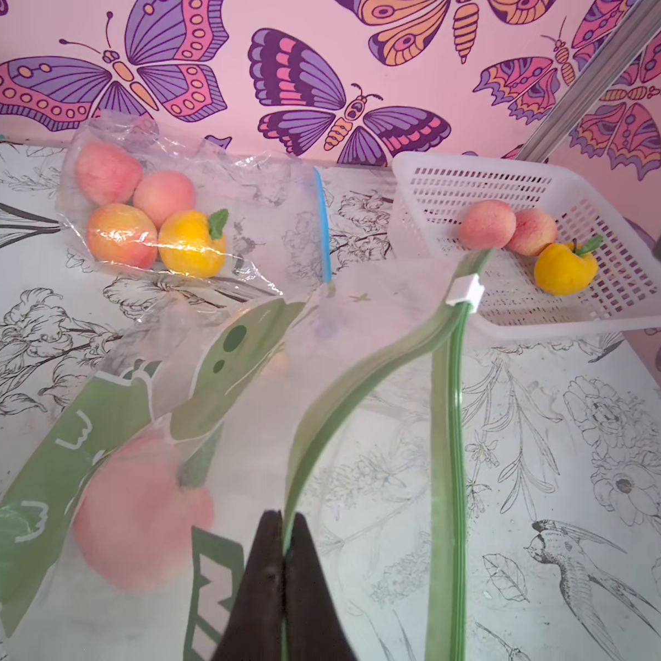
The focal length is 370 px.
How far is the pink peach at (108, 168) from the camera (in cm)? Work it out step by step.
Real size ≈ 6.3 cm
Endpoints: (90, 200), (120, 148)
Size in pixels = √((120 − 90)² + (200 − 148)²) = 60 px
Distance from the camera = focal length × real size ÷ size in pixels = 370 × 6.3 ÷ 60 = 38.9 cm
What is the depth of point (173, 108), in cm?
51.6
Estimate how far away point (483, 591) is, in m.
0.339
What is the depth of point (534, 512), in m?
0.390
